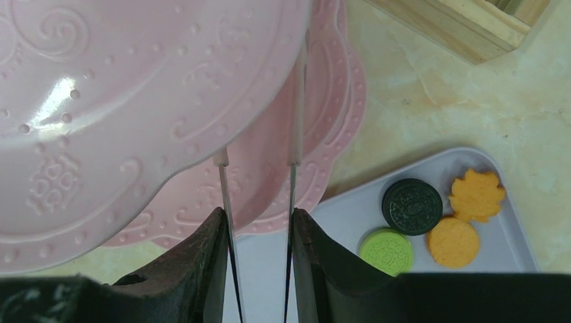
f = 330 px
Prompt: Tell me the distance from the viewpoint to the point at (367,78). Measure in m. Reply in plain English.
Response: The distance from the camera to the point at (367,78) is 0.275 m.

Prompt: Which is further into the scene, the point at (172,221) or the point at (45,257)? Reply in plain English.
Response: Of the point at (172,221) and the point at (45,257), the one with the larger depth is the point at (172,221).

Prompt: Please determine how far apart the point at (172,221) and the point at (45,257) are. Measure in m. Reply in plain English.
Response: A straight line from the point at (172,221) to the point at (45,257) would be 0.101 m long.

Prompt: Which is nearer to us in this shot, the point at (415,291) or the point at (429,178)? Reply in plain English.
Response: In the comparison between the point at (415,291) and the point at (429,178), the closer to the camera is the point at (415,291).

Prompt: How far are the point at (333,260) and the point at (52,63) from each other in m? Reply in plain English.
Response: The distance of the point at (333,260) from the point at (52,63) is about 0.081 m.

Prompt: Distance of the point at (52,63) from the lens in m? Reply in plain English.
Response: From where the picture was taken, the point at (52,63) is about 0.071 m away.

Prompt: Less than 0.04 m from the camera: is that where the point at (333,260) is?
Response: no

